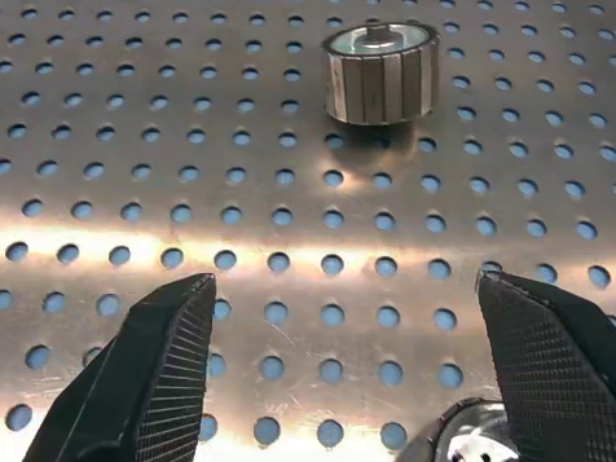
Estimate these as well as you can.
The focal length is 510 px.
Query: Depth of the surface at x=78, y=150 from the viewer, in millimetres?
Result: 174 millimetres.
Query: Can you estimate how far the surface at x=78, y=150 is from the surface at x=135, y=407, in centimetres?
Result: 14 centimetres.
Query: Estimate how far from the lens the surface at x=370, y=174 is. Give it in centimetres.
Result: 17 centimetres.
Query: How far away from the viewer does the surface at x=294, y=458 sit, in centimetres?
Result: 13 centimetres.
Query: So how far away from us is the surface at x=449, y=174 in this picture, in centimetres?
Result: 18 centimetres.
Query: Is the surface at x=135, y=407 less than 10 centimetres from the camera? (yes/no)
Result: Yes.
